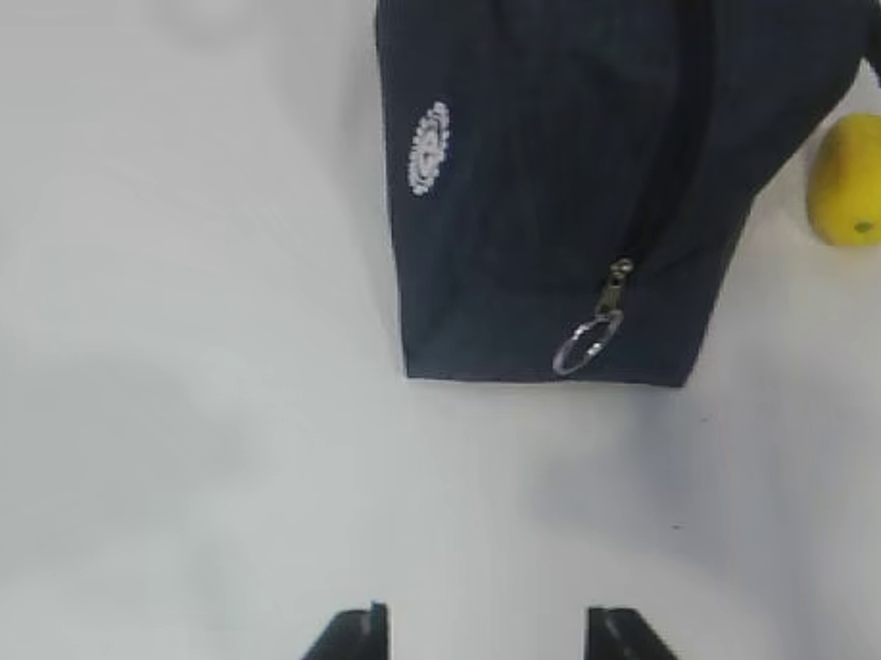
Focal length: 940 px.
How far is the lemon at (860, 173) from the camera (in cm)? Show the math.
True span ~ 6.6 cm
Endpoints: (860, 112), (860, 246)
Apparent span = 246 - 112 = 134 px
Distance = focal length * true span / apparent span = 940 * 6.6 / 134 = 46.3 cm
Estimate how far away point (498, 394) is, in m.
0.433
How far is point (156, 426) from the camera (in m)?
0.413
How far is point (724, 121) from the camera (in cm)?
30.5
